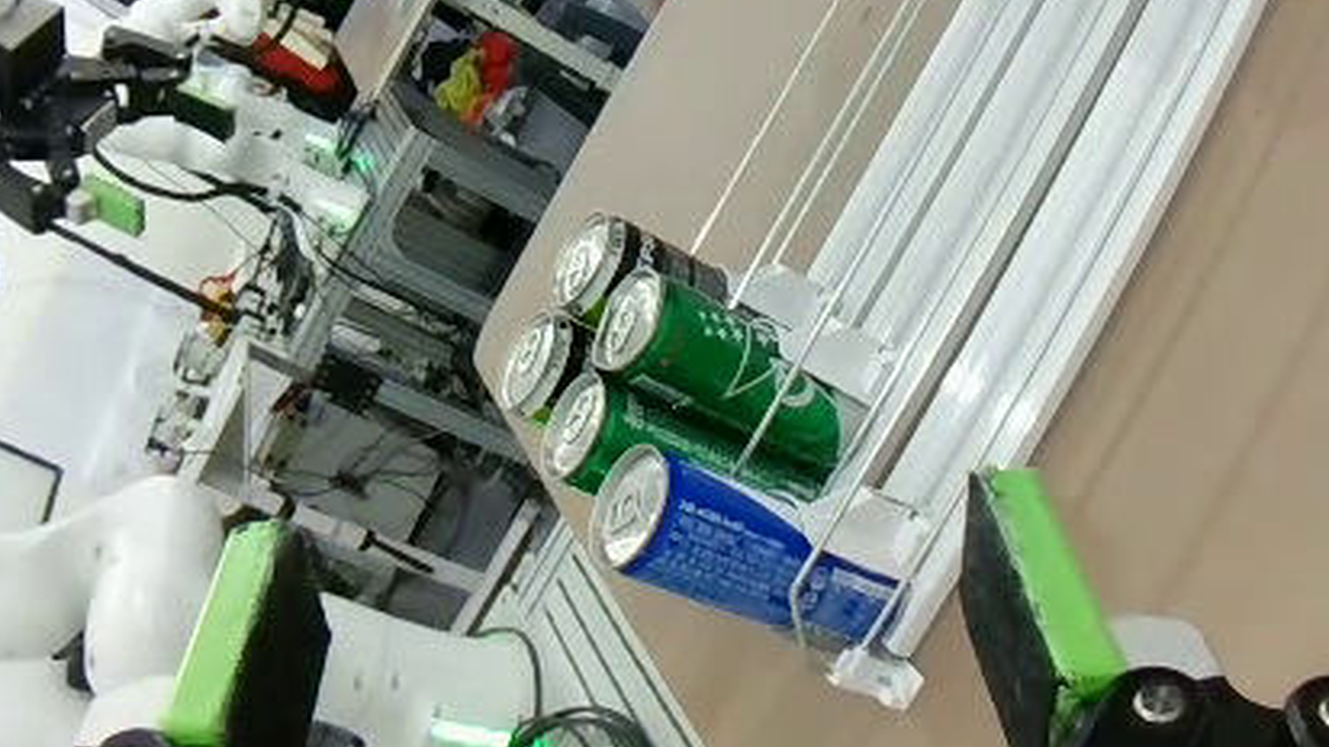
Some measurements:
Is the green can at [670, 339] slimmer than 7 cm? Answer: yes
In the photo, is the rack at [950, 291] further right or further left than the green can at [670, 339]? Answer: right
